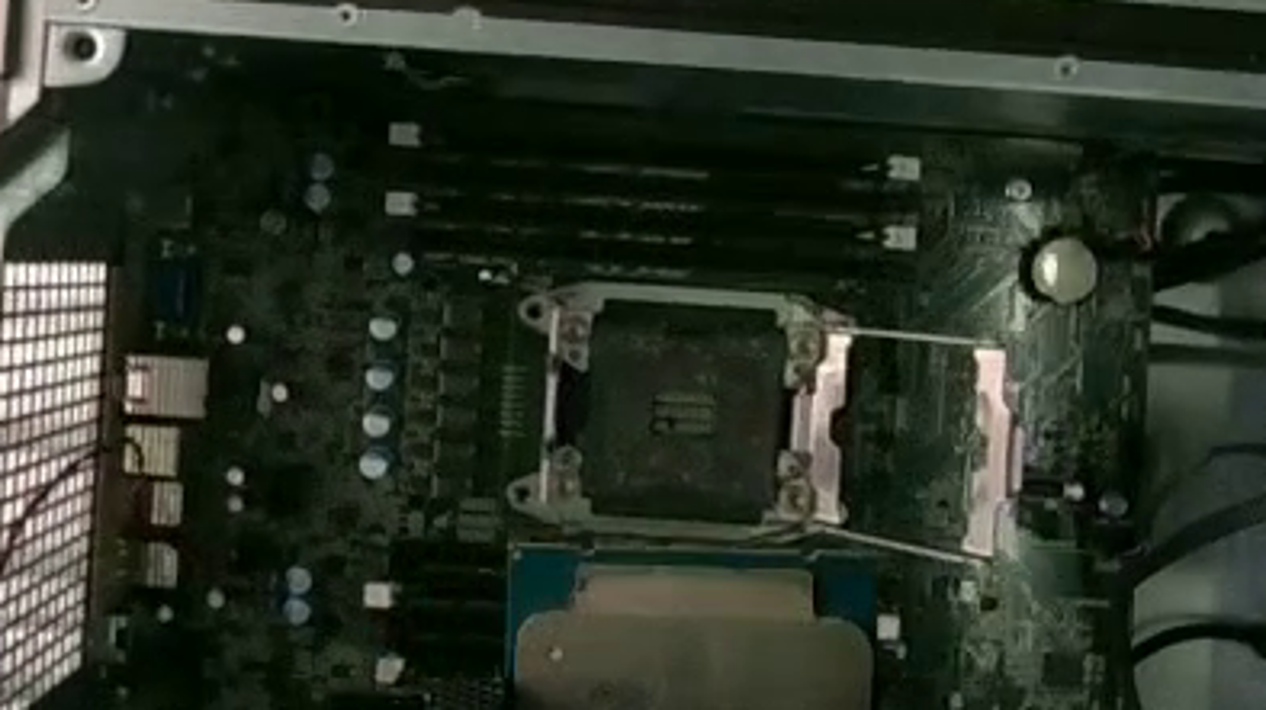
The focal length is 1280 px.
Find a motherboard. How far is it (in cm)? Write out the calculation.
Location: (486, 313)
Edges: (125, 436), (1133, 487)
Apparent size = sqrt((1133 - 125)^2 + (487 - 436)^2) = 1009 px
Actual size ≈ 29.9 cm
Distance from the camera = focal length * actual size / apparent size = 1280 * 29.9 / 1009 = 37.9 cm
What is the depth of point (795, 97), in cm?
35.1
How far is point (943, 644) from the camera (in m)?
0.39
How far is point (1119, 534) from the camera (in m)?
0.39
